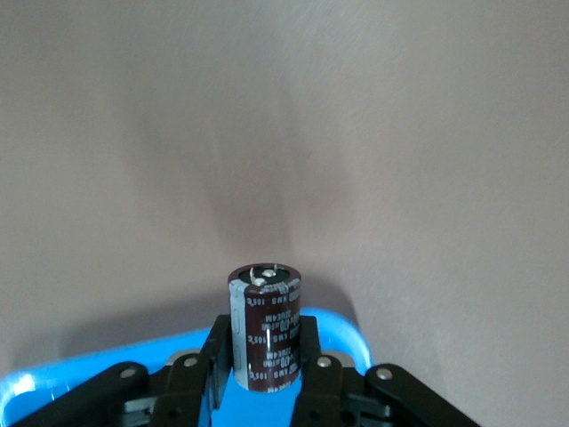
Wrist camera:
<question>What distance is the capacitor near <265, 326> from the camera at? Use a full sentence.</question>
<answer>The distance between the lens and the capacitor near <265, 326> is 13cm.</answer>
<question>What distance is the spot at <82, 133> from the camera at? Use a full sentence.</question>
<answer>The distance between the lens and the spot at <82, 133> is 23cm.</answer>
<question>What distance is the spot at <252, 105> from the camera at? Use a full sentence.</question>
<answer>The distance between the lens and the spot at <252, 105> is 22cm.</answer>
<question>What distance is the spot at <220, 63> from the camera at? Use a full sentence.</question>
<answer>The distance between the lens and the spot at <220, 63> is 22cm.</answer>
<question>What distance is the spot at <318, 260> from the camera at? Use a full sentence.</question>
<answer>The distance between the lens and the spot at <318, 260> is 23cm.</answer>
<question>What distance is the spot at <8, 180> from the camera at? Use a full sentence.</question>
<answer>The distance between the lens and the spot at <8, 180> is 24cm.</answer>
